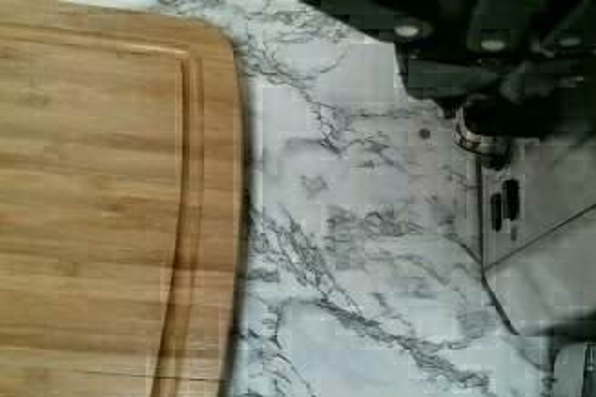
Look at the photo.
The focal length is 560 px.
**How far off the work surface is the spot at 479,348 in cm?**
0.0

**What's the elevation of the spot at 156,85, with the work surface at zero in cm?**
1.9

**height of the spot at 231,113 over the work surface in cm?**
1.9

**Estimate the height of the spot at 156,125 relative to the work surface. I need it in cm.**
1.9

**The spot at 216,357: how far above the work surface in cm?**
1.8

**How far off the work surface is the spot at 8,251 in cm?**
1.8

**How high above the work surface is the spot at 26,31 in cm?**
1.9

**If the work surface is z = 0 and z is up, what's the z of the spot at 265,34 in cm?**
0.0

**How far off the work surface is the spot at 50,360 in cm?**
1.9

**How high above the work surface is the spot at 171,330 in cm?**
1.8

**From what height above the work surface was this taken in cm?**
26.1

